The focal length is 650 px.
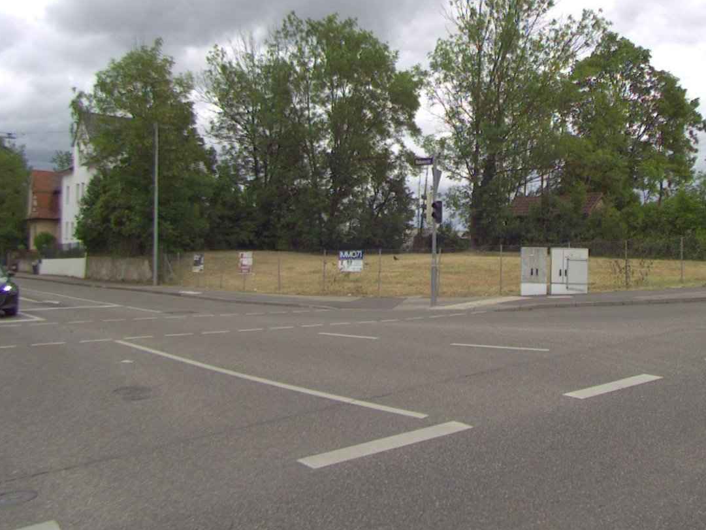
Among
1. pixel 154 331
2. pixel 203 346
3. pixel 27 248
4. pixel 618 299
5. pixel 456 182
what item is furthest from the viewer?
pixel 27 248

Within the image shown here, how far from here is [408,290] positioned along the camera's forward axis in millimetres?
21509

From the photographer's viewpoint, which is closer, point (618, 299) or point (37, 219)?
point (618, 299)

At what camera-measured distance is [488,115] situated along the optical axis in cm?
3572

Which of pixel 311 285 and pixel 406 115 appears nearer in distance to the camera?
pixel 311 285

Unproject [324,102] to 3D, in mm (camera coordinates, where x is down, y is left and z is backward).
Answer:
(-10863, 1922, -45007)

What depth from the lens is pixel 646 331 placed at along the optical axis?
10.4 metres

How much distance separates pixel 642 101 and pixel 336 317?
37781 mm

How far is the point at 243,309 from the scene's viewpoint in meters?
17.8

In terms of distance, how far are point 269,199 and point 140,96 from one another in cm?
1451

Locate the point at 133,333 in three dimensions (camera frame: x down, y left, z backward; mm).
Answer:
(1126, 3760, -11701)

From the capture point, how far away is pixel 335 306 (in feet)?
61.5

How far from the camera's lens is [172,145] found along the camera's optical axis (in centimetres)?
3445

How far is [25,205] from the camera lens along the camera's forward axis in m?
75.2

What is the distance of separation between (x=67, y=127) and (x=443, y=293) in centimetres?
2814

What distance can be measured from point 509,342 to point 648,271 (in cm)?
1669

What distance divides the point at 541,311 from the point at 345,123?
28683 mm

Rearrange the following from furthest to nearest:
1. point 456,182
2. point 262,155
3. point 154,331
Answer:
point 262,155 → point 456,182 → point 154,331

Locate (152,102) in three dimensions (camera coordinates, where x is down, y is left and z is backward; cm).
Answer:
(-881, 1117, -3738)

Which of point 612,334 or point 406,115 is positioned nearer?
point 612,334

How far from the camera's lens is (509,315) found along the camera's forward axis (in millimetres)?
14319

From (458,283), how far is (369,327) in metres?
10.6

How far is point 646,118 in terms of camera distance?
44.9 metres
